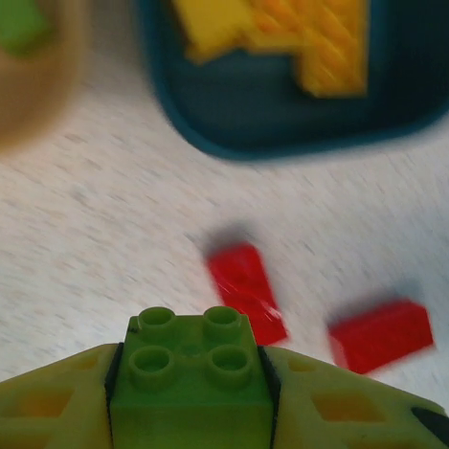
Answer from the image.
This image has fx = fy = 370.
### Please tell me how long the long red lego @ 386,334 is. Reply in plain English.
Tip to tip, the long red lego @ 386,334 measures about 6.7 centimeters.

